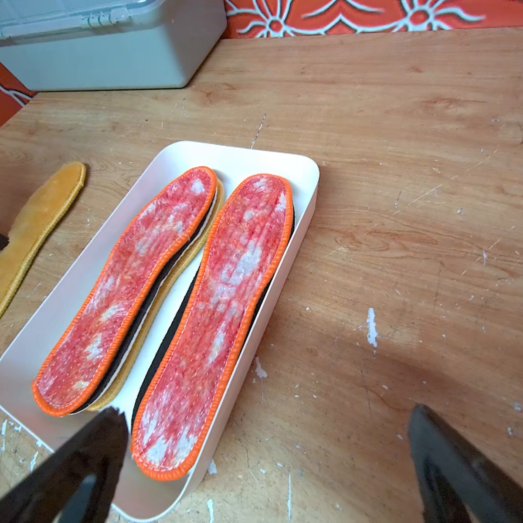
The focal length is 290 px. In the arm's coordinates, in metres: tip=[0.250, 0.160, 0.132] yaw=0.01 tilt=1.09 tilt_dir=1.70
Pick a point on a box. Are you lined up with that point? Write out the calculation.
Box: at (147, 498)
Spot straight below the gripper: (306, 449)
Error right in the image: about -0.107 m
Error up in the image: about -0.026 m
Image right, in the arm's axes = (cos(yaw), sin(yaw)) = (cos(0.01), sin(0.01)) = (1.000, 0.010)
Image up, in the arm's axes = (-sin(yaw), cos(yaw)) = (-0.010, 1.000)
Move = error right * image right + error up * image up = -0.107 * (1.000, 0.010) + (-0.026) * (-0.010, 1.000) = (-0.107, -0.027) m
Goal = tip + move = (0.250, 0.160) + (-0.107, -0.027) = (0.143, 0.133) m
Length of the move = sqrt((-0.107)^2 + (-0.027)^2) = 0.110 m
Lined up (within 0.02 m)? 0.110 >= 0.02, so no
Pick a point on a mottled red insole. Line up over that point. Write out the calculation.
Mottled red insole: at (252, 227)
Spot straight below the gripper: (306, 449)
Error right in the image: about -0.033 m
Error up in the image: about 0.154 m
Image right, in the arm's axes = (cos(yaw), sin(yaw)) = (cos(0.01), sin(0.01)) = (1.000, 0.010)
Image up, in the arm's axes = (-sin(yaw), cos(yaw)) = (-0.010, 1.000)
Move = error right * image right + error up * image up = -0.033 * (1.000, 0.010) + 0.154 * (-0.010, 1.000) = (-0.035, 0.154) m
Goal = tip + move = (0.250, 0.160) + (-0.035, 0.154) = (0.215, 0.314) m
Length of the move = sqrt((-0.035)^2 + 0.154^2) = 0.158 m
Lined up before moving (within 0.02 m)? 0.158 >= 0.02, so no
